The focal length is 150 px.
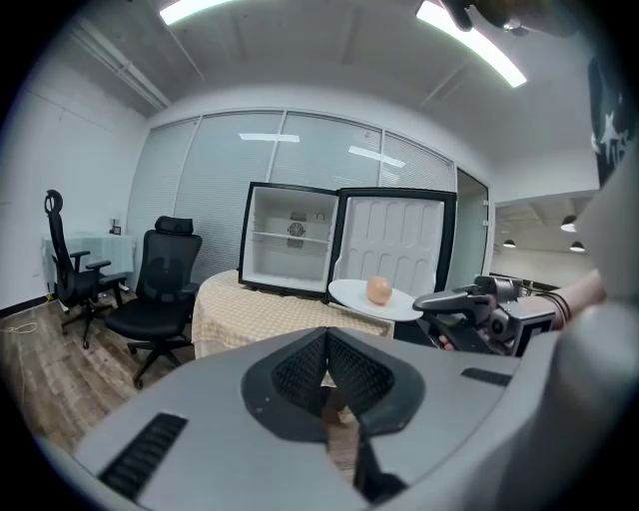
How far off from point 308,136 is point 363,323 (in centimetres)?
170.7

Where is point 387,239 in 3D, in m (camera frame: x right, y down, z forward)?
(0.228, -0.054, 0.491)

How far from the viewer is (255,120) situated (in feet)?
4.097

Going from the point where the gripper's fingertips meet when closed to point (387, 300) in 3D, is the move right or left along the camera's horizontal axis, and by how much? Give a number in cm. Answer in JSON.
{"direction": "right", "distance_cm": 9.7}

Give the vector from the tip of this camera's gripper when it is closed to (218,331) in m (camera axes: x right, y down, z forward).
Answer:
(-0.304, 0.169, 0.245)

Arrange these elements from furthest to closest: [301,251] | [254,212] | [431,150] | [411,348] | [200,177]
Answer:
[431,150] > [200,177] > [301,251] > [254,212] > [411,348]

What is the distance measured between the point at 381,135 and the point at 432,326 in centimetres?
194.3

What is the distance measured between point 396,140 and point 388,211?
1613mm

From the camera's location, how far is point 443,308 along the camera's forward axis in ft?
0.543

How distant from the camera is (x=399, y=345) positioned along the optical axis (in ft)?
0.245

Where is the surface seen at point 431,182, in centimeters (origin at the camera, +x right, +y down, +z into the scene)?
(131.8, -86.9, 146.5)

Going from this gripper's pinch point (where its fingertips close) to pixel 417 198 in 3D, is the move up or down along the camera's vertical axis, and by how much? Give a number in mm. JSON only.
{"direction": "up", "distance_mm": 241}

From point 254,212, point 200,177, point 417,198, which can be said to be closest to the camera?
point 417,198

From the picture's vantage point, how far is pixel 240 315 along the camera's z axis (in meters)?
0.419

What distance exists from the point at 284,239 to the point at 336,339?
2.561 ft

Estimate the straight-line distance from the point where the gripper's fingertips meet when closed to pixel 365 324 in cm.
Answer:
45.0

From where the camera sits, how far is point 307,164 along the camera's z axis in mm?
1342

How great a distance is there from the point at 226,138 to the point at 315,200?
153.8cm

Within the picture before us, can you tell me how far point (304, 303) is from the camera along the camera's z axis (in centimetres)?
60.0

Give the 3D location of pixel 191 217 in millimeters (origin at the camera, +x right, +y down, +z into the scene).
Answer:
(-1381, -400, 1283)

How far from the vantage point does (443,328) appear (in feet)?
0.514

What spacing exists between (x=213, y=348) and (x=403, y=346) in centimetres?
53.9

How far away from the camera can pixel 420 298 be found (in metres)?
0.193

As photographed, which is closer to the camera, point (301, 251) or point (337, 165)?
point (301, 251)

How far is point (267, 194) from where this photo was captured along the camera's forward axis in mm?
658

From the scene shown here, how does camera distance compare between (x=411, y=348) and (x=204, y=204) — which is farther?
(x=204, y=204)

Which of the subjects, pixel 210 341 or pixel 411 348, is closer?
pixel 411 348
